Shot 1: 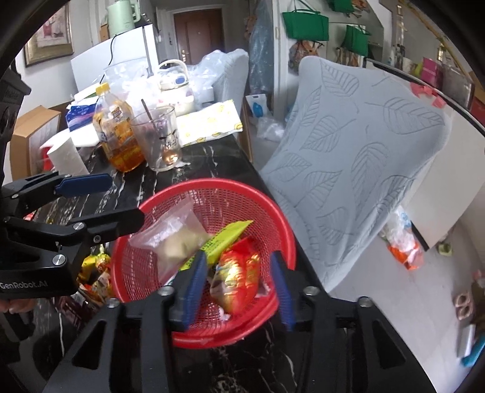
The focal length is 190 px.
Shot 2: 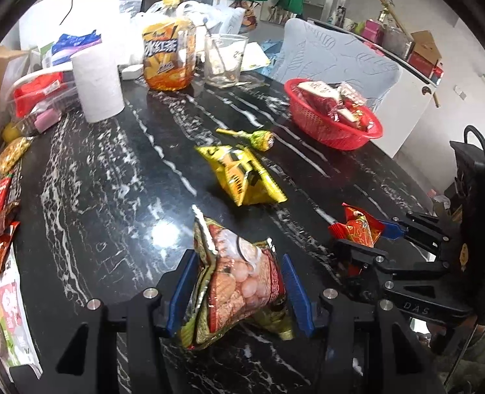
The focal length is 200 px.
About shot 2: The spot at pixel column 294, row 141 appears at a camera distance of twenty-eight centimetres.
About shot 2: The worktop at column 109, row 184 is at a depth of eighteen centimetres.
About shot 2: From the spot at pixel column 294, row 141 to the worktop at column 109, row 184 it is twenty-five centimetres.
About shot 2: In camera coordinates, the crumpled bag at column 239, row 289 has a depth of nine centimetres.
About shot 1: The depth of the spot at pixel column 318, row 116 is forty-two centimetres.
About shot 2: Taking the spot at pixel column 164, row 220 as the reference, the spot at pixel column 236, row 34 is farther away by thirty-five centimetres.
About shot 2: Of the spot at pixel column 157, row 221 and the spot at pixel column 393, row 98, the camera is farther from the spot at pixel column 393, row 98.
